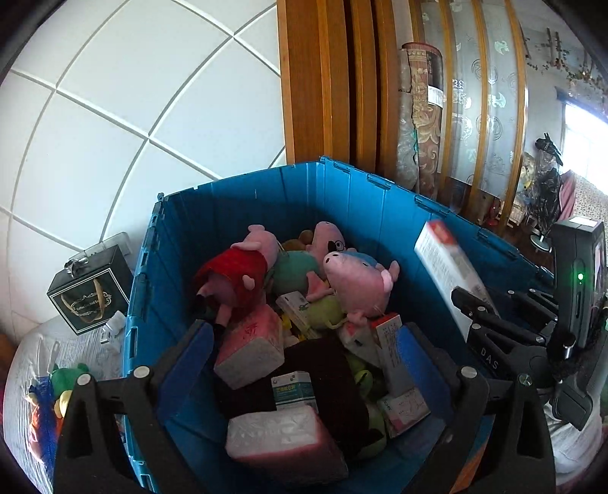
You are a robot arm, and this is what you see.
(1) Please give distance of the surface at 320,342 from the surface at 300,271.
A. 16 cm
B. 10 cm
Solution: A.
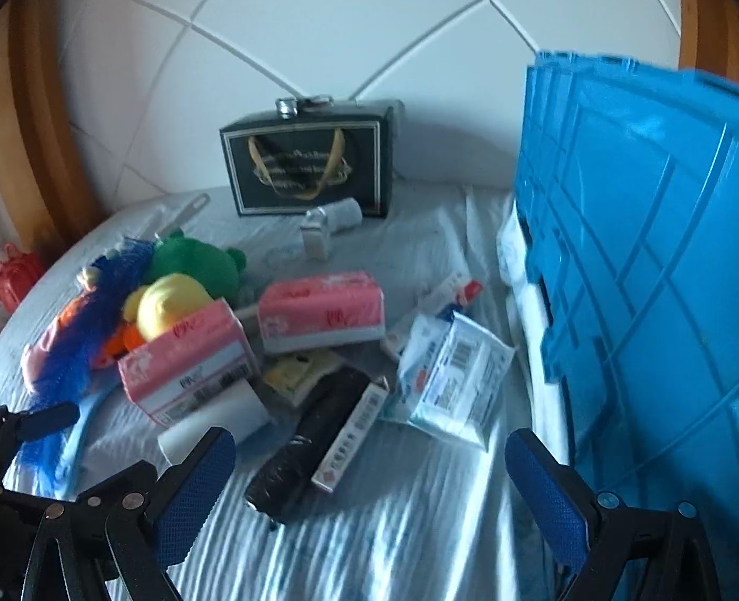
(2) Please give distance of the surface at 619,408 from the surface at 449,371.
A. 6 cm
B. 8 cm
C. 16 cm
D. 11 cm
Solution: C.
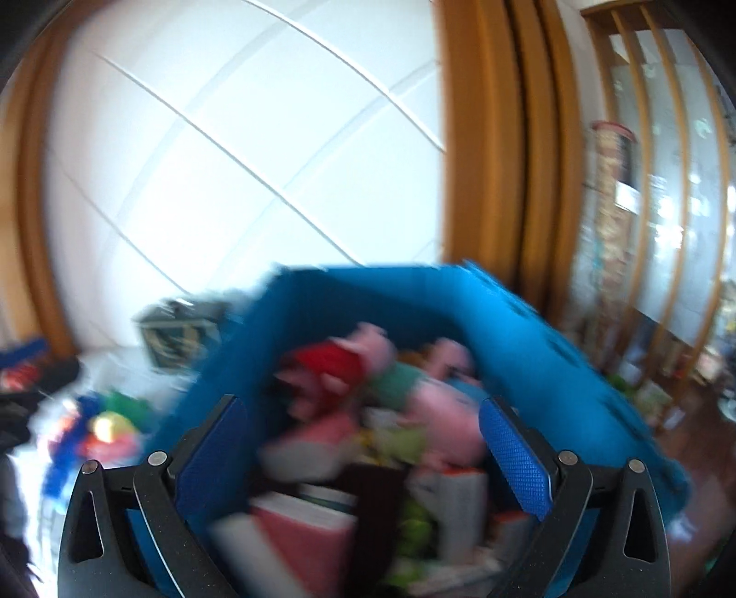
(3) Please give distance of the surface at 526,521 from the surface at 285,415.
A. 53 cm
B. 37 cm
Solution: B.
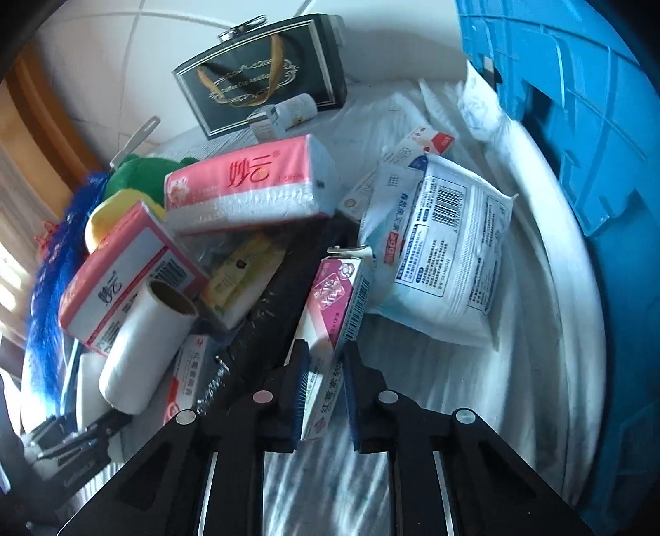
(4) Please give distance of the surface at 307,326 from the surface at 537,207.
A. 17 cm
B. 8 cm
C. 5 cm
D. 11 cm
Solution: A.
